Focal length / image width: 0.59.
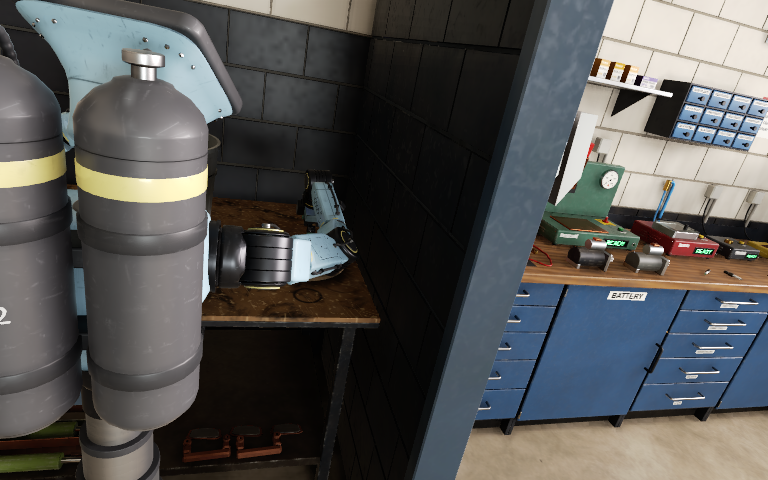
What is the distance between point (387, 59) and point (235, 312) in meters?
1.02

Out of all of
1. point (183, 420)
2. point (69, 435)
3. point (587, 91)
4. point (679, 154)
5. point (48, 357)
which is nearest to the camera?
point (48, 357)

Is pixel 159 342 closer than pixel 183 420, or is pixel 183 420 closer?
pixel 159 342

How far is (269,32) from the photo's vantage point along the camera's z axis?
1799 millimetres

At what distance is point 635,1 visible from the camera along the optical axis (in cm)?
211.5

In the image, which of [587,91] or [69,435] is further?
[587,91]

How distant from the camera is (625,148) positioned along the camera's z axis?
95.81 inches

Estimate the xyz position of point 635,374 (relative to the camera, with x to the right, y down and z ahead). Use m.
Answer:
(1.207, 0.645, 2.212)

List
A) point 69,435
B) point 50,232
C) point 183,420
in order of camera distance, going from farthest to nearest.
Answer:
point 183,420 → point 69,435 → point 50,232

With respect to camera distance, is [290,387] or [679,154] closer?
[290,387]

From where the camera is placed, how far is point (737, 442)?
8.050ft

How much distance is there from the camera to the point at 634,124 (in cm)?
238.7

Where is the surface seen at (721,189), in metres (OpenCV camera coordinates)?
(1.943, -0.291, 2.654)

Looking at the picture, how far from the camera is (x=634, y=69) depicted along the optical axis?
2015 millimetres

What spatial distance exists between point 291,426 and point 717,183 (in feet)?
8.87

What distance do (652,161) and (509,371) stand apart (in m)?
1.45

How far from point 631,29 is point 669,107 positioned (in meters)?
0.43

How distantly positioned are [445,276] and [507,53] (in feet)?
1.60

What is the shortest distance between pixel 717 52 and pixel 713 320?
4.411 feet

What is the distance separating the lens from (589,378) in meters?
2.14

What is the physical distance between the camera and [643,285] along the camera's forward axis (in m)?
1.95

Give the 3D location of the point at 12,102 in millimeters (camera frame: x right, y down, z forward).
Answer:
(-374, -139, 464)

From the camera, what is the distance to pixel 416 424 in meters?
1.17
